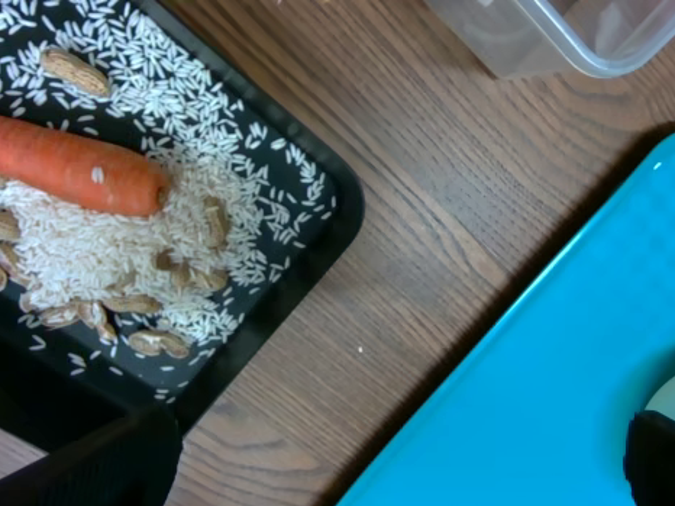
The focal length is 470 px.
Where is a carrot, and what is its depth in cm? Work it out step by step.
Location: (57, 160)
Opposite edges: (40, 189), (56, 131)
Apparent size = √((56 − 40)² + (189 − 131)²) = 60 px
True size ≈ 2.6 cm
Depth = focal length × true size / apparent size = 470 × 2.6 / 60 = 20.4 cm
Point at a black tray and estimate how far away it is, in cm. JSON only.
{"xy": [265, 303], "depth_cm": 25.0}
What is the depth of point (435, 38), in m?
0.240
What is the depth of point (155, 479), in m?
0.087
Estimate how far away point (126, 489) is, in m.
0.079
